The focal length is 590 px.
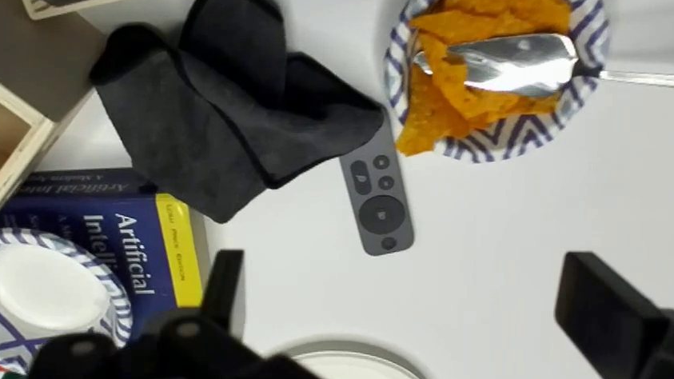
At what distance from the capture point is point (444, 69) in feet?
1.402

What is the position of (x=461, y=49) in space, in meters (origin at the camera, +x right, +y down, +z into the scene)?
(0.086, -0.097, 0.418)

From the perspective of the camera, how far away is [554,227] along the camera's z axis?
52.7 centimetres

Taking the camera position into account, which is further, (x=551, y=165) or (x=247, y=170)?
(x=551, y=165)

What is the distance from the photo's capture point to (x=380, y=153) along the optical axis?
1.568 ft

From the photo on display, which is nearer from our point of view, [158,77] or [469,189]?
[158,77]

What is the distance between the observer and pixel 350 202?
0.500 meters

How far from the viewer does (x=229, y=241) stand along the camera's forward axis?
1.700 feet

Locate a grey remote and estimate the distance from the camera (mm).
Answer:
(383, 214), 506 mm

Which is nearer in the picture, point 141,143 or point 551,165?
point 141,143

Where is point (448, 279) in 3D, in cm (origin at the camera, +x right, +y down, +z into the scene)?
(10.2, 8.3, 55.0)

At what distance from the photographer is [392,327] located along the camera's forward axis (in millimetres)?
576

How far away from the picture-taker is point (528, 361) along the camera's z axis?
60.6 cm

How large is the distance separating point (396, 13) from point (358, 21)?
2.7cm

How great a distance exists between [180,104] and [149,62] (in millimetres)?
34

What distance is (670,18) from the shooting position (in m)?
0.440

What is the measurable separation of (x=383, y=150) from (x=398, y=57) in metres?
0.091

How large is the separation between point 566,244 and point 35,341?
1.525ft
